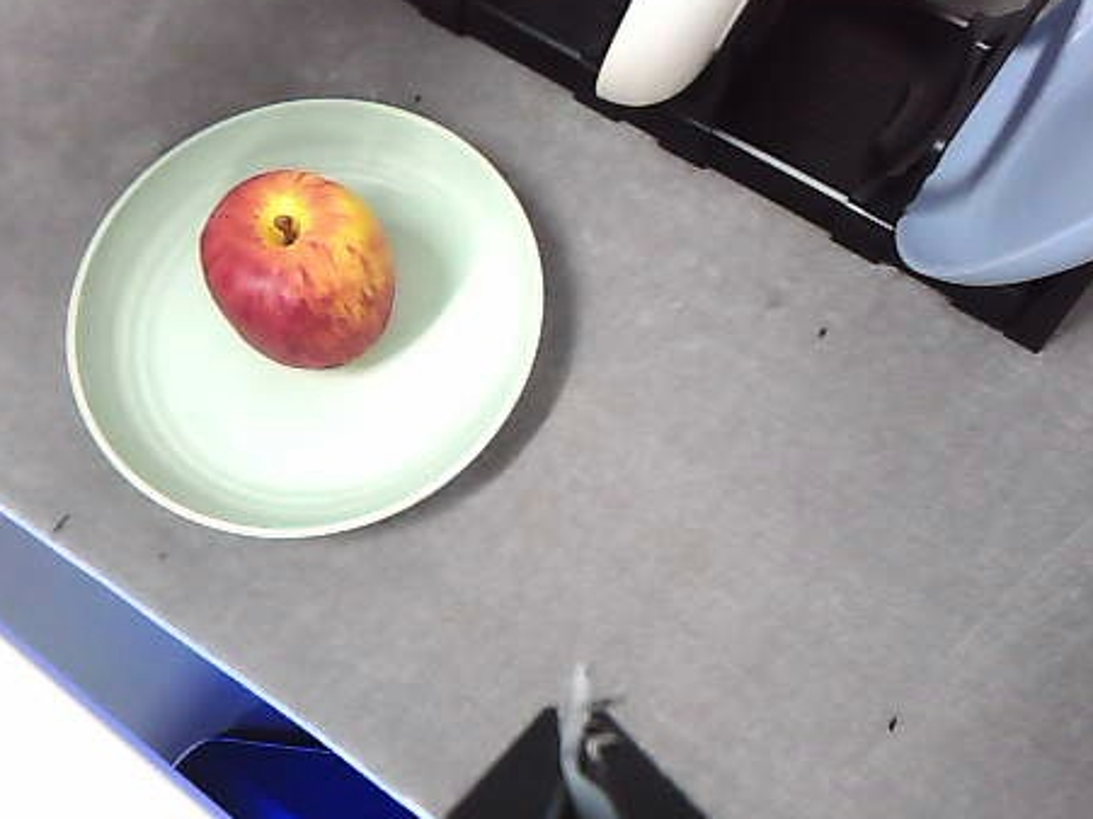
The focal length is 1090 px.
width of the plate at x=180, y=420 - 19.8cm.
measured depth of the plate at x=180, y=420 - 46.2cm.
